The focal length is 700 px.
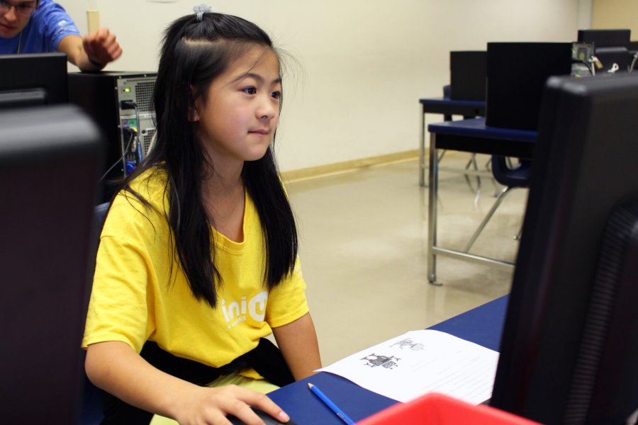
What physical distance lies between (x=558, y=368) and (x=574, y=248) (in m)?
0.09

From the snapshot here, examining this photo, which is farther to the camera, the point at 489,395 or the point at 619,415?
the point at 489,395

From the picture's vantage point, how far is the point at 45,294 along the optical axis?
328mm

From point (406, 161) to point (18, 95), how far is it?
585 cm

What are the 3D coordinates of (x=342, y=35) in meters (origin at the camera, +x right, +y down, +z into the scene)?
(0.18, -1.37, 5.41)

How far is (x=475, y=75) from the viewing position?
14.5 ft

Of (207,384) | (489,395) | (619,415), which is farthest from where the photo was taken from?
(207,384)

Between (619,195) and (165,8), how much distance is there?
4.21m

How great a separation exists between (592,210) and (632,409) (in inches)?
7.6

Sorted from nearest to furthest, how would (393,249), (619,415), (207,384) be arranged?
(619,415) → (207,384) → (393,249)

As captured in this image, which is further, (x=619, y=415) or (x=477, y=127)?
(x=477, y=127)

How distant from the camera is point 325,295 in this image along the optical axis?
2988 millimetres

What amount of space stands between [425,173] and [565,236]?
16.7ft

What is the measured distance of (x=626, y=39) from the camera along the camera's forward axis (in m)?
3.78

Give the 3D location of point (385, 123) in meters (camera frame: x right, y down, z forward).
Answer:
(0.57, -0.76, 5.98)

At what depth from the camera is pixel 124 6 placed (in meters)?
4.10

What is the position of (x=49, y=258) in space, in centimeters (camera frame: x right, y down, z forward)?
(-12, 2, 32)

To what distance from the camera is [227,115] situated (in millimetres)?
1073

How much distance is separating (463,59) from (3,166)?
4385 mm

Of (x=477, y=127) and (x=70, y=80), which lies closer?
(x=70, y=80)

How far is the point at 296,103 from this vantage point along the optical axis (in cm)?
518

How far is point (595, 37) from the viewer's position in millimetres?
3420

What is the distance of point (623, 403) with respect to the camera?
1.74 ft
